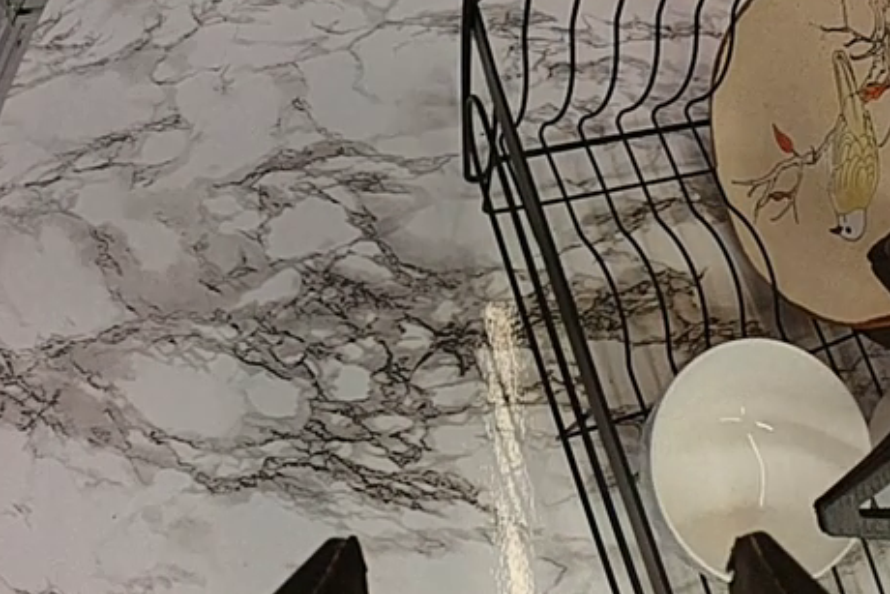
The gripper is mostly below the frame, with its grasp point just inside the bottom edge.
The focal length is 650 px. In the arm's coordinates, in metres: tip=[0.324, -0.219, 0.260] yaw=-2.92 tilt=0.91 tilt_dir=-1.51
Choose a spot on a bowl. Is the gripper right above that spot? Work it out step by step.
Bowl: pixel (755, 430)
Spot straight below the gripper: (459, 551)
Offset right in the picture: about 0.149 m
Offset up in the picture: about 0.058 m
Picture right, in the arm's axes = (cos(yaw), sin(yaw)) = (cos(-2.92), sin(-2.92)) = (-0.976, -0.220)
Picture up, in the arm's axes = (-sin(yaw), cos(yaw)) = (0.220, -0.976)
Move = offset right * picture right + offset up * picture up = 0.149 * (-0.976, -0.220) + 0.058 * (0.220, -0.976) = (-0.133, -0.089) m
Target = tip + move = (0.324, -0.219) + (-0.133, -0.089) = (0.191, -0.308) m
Length of the move = sqrt((-0.133)^2 + (-0.089)^2) = 0.160 m
Lined up (within 0.02 m)? 0.160 >= 0.02, so no
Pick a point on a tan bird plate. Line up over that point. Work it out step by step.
Tan bird plate: pixel (842, 103)
Spot straight below the gripper: (459, 551)
Offset right in the picture: about 0.178 m
Offset up in the picture: about 0.204 m
Picture right, in the arm's axes = (cos(yaw), sin(yaw)) = (cos(-2.92), sin(-2.92)) = (-0.976, -0.220)
Picture up, in the arm's axes = (-sin(yaw), cos(yaw)) = (0.220, -0.976)
Move = offset right * picture right + offset up * picture up = 0.178 * (-0.976, -0.220) + 0.204 * (0.220, -0.976) = (-0.129, -0.238) m
Target = tip + move = (0.324, -0.219) + (-0.129, -0.238) = (0.195, -0.457) m
Length of the move = sqrt((-0.129)^2 + (-0.238)^2) = 0.271 m
Lined up to begin with (within 0.02 m)? 0.271 >= 0.02, so no
